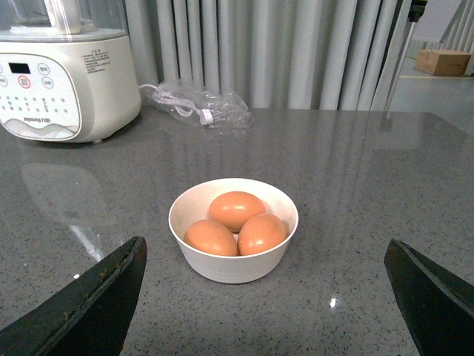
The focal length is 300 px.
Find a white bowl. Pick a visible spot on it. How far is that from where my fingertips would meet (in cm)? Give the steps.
Where the fingertips would meet: at (260, 247), depth ~ 10.0 cm
White bowl: at (189, 208), depth ~ 29.8 cm
Ahead = object depth - fingertip depth = 29.8 - 10.0 = 19.8 cm
Right of the fingertips ~ -5.6 cm
Down from the fingertips ~ 0.4 cm
Distance = sqrt(ahead**2 + right**2 + down**2) = sqrt(19.8**2 + (-5.6)**2 + 0.4**2) = 20.6 cm
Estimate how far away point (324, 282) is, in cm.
26.3
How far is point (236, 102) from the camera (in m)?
0.624
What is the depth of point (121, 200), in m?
0.374
